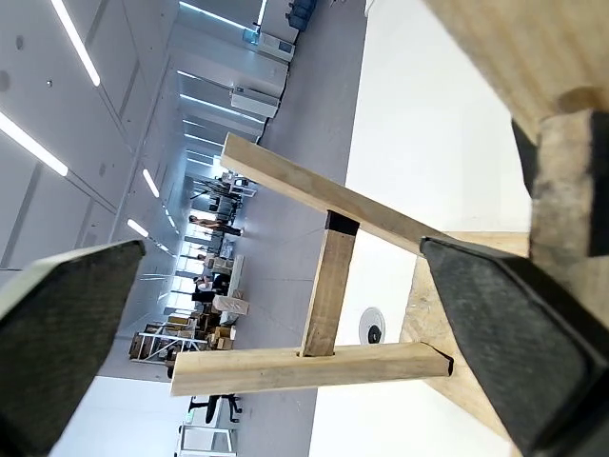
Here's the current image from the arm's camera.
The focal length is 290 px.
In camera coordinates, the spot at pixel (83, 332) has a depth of 6.5cm.
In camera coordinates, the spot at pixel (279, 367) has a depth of 20.0cm.
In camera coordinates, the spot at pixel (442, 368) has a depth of 26.5cm.
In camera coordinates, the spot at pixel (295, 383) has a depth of 20.4cm.
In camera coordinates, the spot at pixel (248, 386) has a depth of 19.1cm.
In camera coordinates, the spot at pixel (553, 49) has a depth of 8.0cm.
